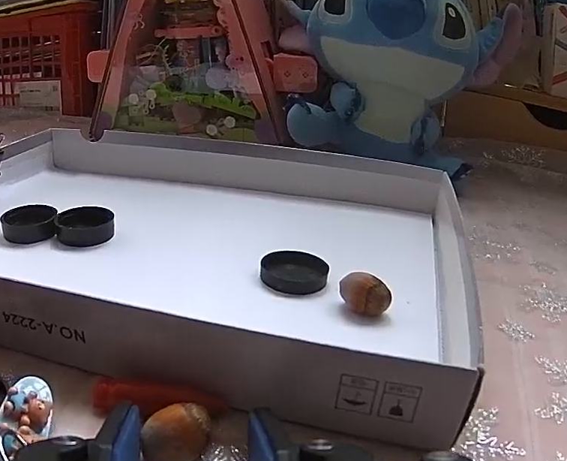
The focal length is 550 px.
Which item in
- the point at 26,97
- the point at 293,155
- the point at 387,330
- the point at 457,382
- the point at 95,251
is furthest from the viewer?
the point at 26,97

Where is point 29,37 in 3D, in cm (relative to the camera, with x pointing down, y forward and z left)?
(-23.5, 58.5, 28.9)

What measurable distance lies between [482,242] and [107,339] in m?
0.256

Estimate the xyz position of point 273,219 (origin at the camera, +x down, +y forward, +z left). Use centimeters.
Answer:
(-0.7, 34.6, 0.6)

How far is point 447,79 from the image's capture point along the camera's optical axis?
446mm

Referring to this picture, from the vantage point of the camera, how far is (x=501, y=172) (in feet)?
1.657

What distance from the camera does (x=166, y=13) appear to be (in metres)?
0.481

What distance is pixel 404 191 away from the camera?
1.230 feet

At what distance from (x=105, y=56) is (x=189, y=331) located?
42.8 centimetres

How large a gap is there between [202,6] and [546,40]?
13.67 inches

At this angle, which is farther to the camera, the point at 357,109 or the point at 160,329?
the point at 357,109

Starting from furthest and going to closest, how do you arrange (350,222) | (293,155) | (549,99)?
(549,99) > (293,155) > (350,222)

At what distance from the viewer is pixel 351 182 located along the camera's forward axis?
1.250 feet

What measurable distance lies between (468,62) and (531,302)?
9.55 inches

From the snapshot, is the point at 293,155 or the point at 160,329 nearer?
the point at 160,329

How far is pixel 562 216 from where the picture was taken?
0.419m

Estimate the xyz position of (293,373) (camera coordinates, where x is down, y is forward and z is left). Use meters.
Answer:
(0.045, 0.173, -0.004)

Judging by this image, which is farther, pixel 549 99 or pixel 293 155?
pixel 549 99

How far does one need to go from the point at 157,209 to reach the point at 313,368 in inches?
8.15

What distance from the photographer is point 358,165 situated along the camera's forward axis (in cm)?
37.8

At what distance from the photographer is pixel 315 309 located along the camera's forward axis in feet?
0.828

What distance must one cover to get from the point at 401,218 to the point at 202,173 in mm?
144

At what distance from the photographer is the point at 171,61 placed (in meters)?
0.491
